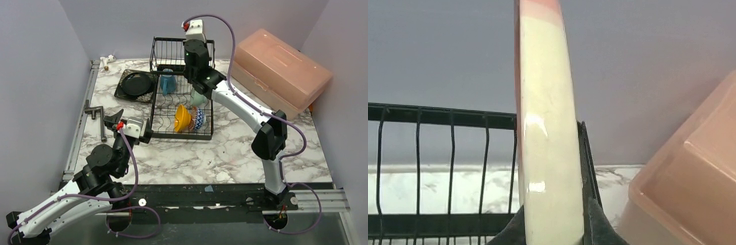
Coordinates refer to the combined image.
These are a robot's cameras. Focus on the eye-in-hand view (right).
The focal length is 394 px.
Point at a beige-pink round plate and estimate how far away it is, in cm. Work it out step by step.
Pixel: (543, 164)
Endpoints: (519, 181), (582, 178)
Apparent span = √((582 - 519)² + (181 - 178)²) = 63 px
Physical span ≈ 1.6 cm
Distance = focal length · physical span / apparent span = 394 · 1.6 / 63 = 10.0 cm
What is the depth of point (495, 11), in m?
0.395
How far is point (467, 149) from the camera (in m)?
0.551
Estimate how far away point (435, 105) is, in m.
0.477
